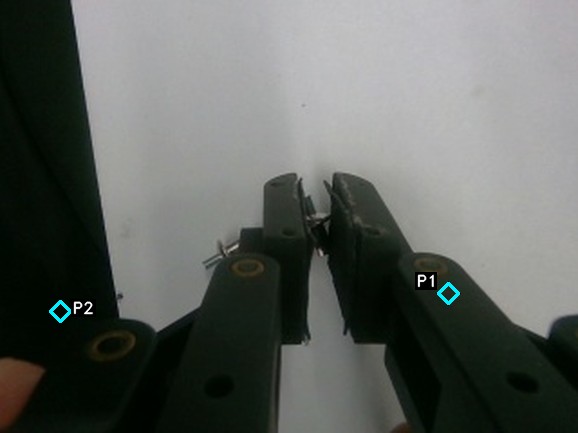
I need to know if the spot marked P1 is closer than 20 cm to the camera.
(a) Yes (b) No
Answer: a
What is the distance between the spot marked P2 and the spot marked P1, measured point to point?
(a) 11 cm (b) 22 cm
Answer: b
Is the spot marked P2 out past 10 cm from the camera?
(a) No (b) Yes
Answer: b
